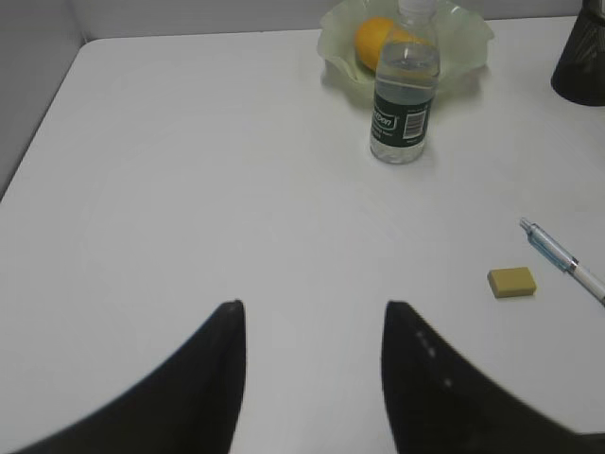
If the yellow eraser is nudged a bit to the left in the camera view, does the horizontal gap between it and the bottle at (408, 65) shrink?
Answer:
yes
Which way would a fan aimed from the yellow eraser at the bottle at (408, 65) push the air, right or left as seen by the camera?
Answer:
left
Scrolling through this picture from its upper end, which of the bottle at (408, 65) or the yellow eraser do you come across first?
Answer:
the bottle
